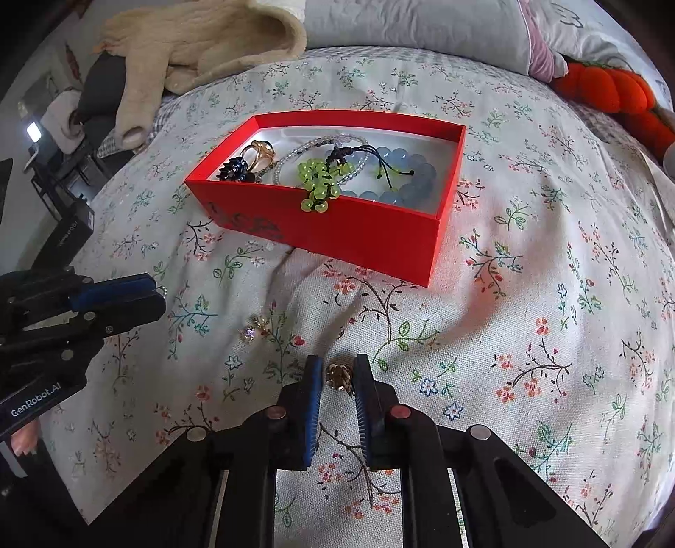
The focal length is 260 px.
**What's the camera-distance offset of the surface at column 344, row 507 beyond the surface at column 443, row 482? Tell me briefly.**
Approximately 3.8 cm.

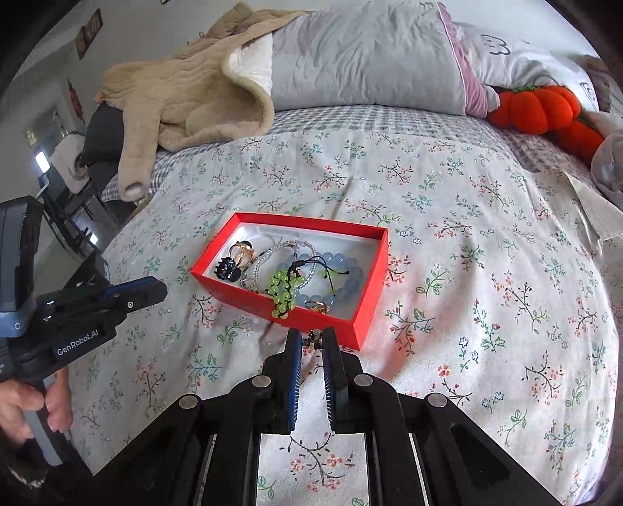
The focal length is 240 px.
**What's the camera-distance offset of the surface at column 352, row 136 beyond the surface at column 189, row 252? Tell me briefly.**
Approximately 5.9 cm.

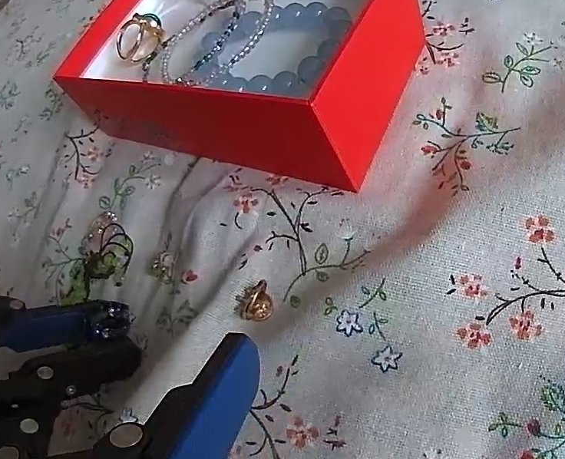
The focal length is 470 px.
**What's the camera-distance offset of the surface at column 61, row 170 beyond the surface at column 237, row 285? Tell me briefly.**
Approximately 8.5 cm.

